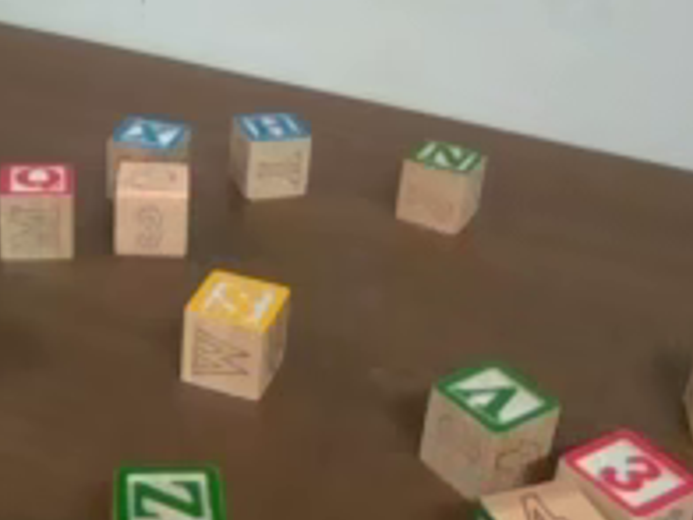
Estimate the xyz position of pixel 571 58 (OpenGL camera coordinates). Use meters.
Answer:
(0.114, 0.106, -0.617)

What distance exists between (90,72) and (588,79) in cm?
27.7

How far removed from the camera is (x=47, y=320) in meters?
0.44

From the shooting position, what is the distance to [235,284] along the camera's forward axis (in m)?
0.42

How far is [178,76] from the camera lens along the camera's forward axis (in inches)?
26.24

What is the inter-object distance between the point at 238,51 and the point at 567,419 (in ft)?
1.10

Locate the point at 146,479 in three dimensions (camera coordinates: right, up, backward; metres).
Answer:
(-0.057, -0.062, -0.324)

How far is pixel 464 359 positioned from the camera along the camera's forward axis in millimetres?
451

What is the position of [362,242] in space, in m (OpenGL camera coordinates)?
(0.005, 0.008, -0.519)

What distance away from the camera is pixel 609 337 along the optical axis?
477mm

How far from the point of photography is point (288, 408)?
1.347 ft

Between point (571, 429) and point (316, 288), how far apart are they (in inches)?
4.69

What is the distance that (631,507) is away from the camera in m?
0.34

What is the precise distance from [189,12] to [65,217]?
24.1cm

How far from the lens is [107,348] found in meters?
0.42

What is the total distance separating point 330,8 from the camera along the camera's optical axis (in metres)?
0.64

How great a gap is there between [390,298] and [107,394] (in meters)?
0.13

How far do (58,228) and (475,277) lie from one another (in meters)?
0.18
